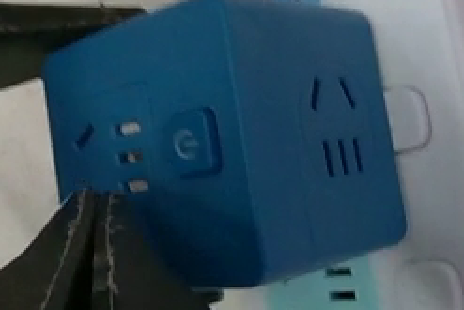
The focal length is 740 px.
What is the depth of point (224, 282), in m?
0.145
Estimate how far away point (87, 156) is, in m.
0.172
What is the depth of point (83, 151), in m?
0.173
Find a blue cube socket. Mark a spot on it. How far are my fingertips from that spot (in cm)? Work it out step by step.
Where the fingertips would meet: at (97, 207), depth ≈ 14.9 cm
Blue cube socket: at (226, 109), depth ≈ 14.4 cm
Ahead = object depth − fingertip depth = 14.4 − 14.9 = -0.5 cm
Right of the fingertips ≈ 2.5 cm
Down from the fingertips ≈ -2.0 cm
Straight-line distance = √(ahead² + right² + down²) = √((-0.5)² + 2.5² + (-2.0)²) = 3.2 cm
